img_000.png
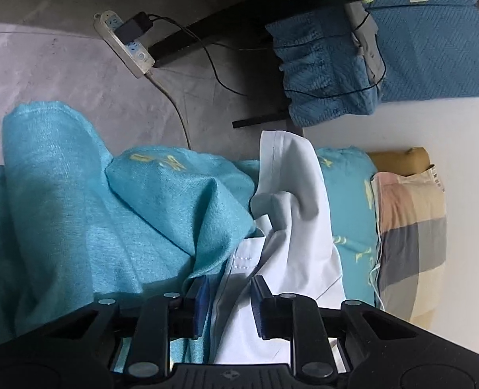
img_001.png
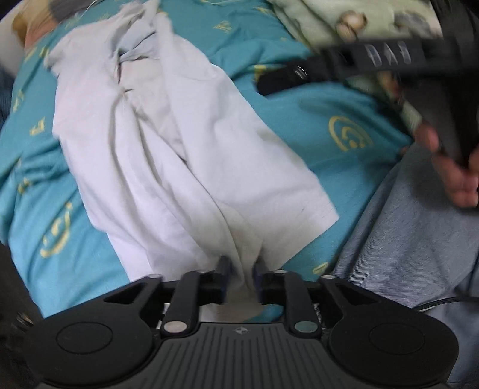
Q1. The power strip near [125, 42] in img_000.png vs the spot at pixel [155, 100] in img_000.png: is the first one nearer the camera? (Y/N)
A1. Y

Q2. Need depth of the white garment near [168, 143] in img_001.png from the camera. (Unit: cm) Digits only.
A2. 20.7

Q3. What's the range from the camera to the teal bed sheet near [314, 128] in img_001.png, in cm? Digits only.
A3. 26.8

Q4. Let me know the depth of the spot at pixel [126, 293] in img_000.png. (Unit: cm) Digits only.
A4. 11.6

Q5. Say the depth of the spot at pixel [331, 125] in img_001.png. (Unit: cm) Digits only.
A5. 27.2

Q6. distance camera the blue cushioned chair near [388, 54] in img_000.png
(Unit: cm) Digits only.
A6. 88.6

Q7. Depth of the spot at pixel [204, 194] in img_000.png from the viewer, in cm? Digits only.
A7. 16.2

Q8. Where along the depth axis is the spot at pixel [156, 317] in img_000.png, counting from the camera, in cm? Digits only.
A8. 8.4

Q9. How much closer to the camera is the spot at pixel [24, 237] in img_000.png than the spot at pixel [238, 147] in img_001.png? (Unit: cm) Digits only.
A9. 11.4

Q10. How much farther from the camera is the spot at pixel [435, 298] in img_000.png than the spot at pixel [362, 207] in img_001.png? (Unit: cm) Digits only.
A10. 60.4

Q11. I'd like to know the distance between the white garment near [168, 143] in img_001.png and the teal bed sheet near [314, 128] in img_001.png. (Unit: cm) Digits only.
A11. 18.4

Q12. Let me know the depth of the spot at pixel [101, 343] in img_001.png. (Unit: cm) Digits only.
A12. 4.5

